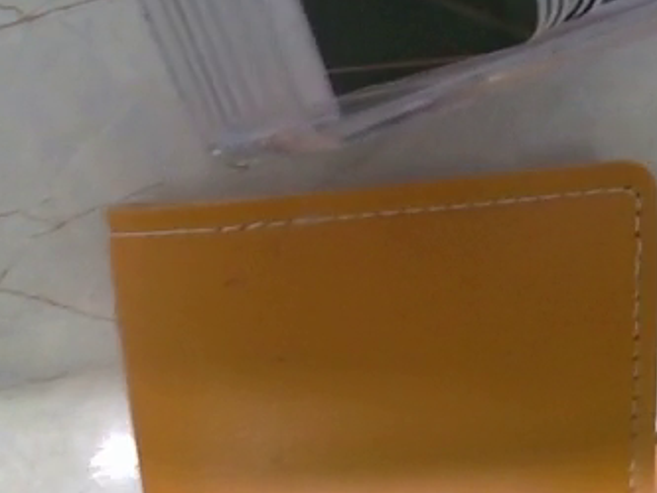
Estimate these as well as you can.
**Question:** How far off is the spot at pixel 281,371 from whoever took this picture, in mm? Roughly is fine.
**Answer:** 107 millimetres

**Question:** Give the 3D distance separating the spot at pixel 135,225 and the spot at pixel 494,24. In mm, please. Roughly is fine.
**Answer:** 61 millimetres

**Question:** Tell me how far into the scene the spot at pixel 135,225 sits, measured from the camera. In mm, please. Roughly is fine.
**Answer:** 105 millimetres

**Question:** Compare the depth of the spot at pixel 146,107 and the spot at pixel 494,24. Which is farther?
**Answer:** the spot at pixel 146,107

